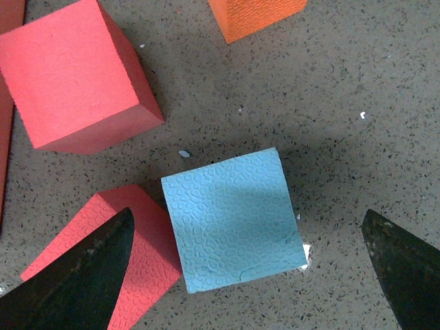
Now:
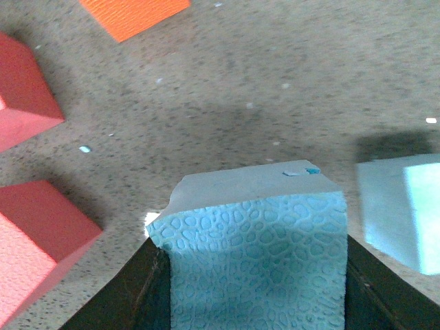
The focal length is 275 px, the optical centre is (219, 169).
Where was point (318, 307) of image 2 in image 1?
moved
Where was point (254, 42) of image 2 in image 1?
[369, 49]
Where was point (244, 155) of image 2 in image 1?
[355, 168]
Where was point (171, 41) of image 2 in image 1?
[282, 45]
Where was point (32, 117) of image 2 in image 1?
[146, 116]
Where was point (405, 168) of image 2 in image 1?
out of view
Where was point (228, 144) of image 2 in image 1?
[338, 155]
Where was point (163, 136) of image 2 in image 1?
[269, 144]
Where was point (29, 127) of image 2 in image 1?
[135, 127]
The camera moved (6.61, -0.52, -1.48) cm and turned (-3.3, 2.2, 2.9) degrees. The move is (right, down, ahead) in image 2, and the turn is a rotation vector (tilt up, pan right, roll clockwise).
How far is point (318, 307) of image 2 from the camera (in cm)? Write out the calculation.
Match in image 1: it moved, so can't triangulate
Depth by eye: about 7.5 cm
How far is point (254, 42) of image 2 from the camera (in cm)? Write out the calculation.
Match in image 1: (369, 49)
Lens distortion: small
Corrected for the turn = (369, 49) rotated by (3.3, -2.2, -2.9) degrees = (353, 25)
Shift in x = 353 - 254 = 99 px
Pixels from centre = 353 - 219 = 134 px
Depth = (focal length * move right - pixels from centre * move ahead) / shift = (275 * 6.61 - 134 * (-1.48)) / 99 = (1817.75 - (-198.32)) / 99 = 2016.07 / 99 = 20.4 cm
